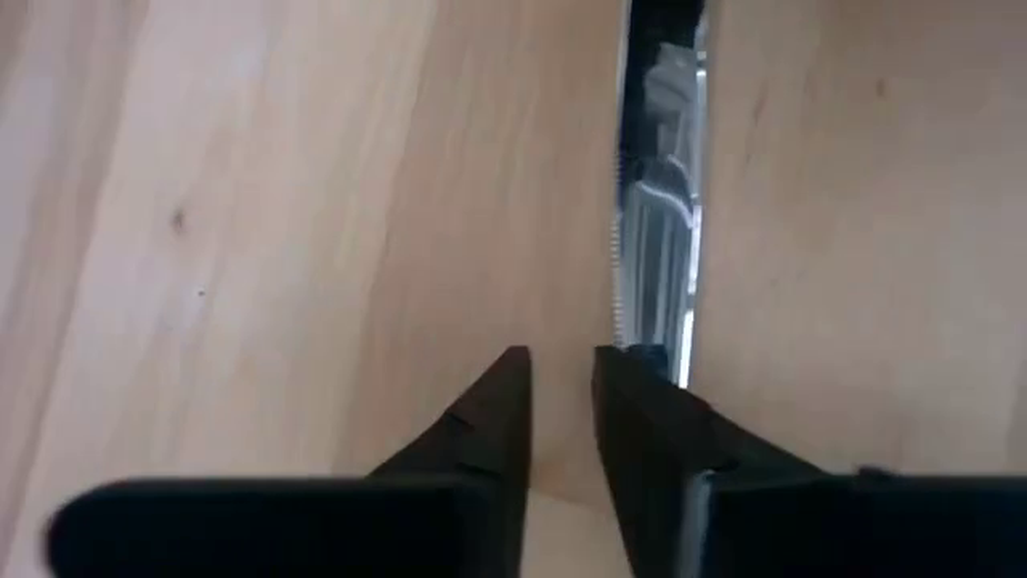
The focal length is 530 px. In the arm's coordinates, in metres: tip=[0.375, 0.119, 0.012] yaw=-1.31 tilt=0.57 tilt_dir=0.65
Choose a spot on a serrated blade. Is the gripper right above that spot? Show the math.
Serrated blade: pixel (658, 241)
Where the gripper would land: (568, 374)
Error right in the picture ≈ 0.021 m
Error up in the picture ≈ 0.029 m
Picture right, in the arm's axes = (cos(yaw), sin(yaw)) = (cos(-1.31), sin(-1.31)) = (0.258, -0.966)
Picture up, in the arm's axes = (-sin(yaw), cos(yaw)) = (0.966, 0.258)
Move = error right × picture right + error up × picture up = 0.021 × (0.258, -0.966) + 0.029 × (0.966, 0.258) = (0.033, -0.013) m
New position = tip + move = (0.375, 0.119) + (0.033, -0.013) = (0.408, 0.106) m
Distance to move = √(0.033² + (-0.013)²) = 0.035 m
Lined up (within 0.02 m)? 0.035 ≥ 0.02, so no
